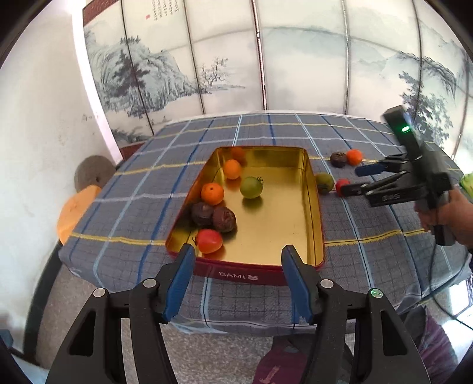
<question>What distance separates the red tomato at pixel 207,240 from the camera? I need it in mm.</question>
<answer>~219 mm</answer>
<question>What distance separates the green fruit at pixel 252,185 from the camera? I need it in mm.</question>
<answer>~281 mm</answer>
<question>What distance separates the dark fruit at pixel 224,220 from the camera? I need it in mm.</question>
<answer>~241 mm</answer>
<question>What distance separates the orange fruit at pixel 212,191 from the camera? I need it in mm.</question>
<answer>~283 mm</answer>
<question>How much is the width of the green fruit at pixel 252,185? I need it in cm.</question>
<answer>~3.6 cm</answer>
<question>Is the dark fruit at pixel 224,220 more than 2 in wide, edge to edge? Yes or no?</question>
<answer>no</answer>
